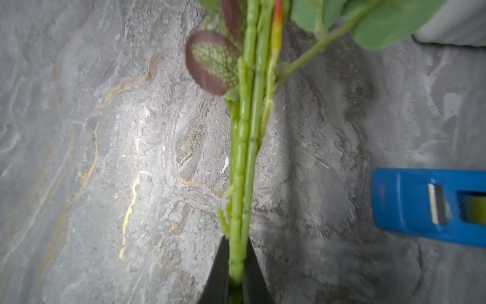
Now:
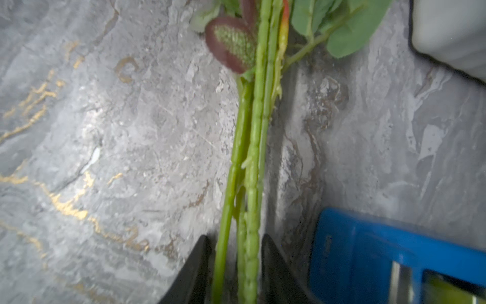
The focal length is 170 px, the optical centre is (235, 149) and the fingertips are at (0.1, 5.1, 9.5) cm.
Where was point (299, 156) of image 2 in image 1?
[347, 138]
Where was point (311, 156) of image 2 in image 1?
[355, 136]
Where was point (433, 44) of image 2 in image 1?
[434, 34]
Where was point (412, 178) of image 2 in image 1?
[442, 136]
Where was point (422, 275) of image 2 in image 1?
[457, 194]
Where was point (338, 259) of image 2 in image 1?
[391, 196]
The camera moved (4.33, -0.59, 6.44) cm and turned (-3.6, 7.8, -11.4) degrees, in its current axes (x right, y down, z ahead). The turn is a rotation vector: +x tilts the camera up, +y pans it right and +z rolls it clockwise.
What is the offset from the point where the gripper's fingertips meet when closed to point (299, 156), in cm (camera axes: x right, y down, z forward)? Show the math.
Match in image 1: (347, 138)
Lens distortion: small
Without the rotation = (347, 138) rotated by (3.6, -7.8, 11.4) degrees = (318, 147)
Parallax in x = 318 - 299 = 19 px
Pixels from centre = 318 - 235 = 83 px
Depth = (focal length · move right - pixels from centre · move ahead) / parallax = (170 · 4.33 - 83 · 6.44) / 19 = (736.1 - 534.52) / 19 = 201.58 / 19 = 10.6 cm
Right of the camera = (x - centre x) · depth / focal length = (299 - 235) · 10.6 / 170 = 4.0 cm
Down from the camera = (y - centre y) · depth / focal length = (156 - 149) · 10.6 / 170 = 0.4 cm
Offset = (right, down, depth) - fingertips = (4.0, 0.4, 10.6) - (0.1, 5.1, 9.5) = (3.9, -4.7, 1.1) cm
Is that point where the fingertips would close? no
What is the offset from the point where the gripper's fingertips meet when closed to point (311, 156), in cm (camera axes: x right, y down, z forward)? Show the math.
Match in image 1: (355, 136)
Lens distortion: small
Without the rotation = (355, 136) rotated by (3.6, -7.8, 11.4) degrees = (325, 147)
Parallax in x = 325 - 311 = 14 px
Pixels from centre = 325 - 235 = 90 px
Depth = (focal length · move right - pixels from centre · move ahead) / parallax = (170 · 4.33 - 90 · 6.44) / 14 = (736.1 - 579.6) / 14 = 156.5 / 14 = 11.2 cm
Right of the camera = (x - centre x) · depth / focal length = (311 - 235) · 11.2 / 170 = 5.0 cm
Down from the camera = (y - centre y) · depth / focal length = (156 - 149) · 11.2 / 170 = 0.5 cm
Offset = (right, down, depth) - fingertips = (5.0, 0.5, 11.2) - (0.1, 5.1, 9.5) = (4.9, -4.6, 1.7) cm
Is that point where the fingertips would close? no
